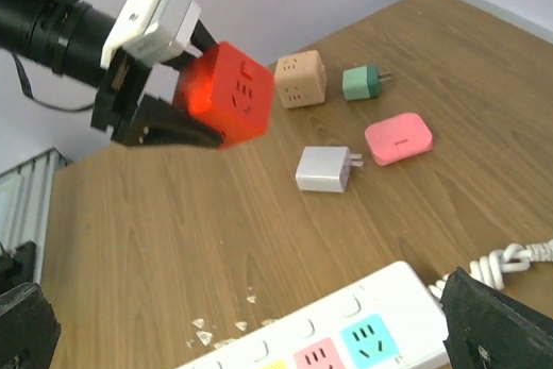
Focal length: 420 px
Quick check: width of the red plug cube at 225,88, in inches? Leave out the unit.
3.0

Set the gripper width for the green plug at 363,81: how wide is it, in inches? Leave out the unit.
2.0

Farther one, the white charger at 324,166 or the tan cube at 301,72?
tan cube

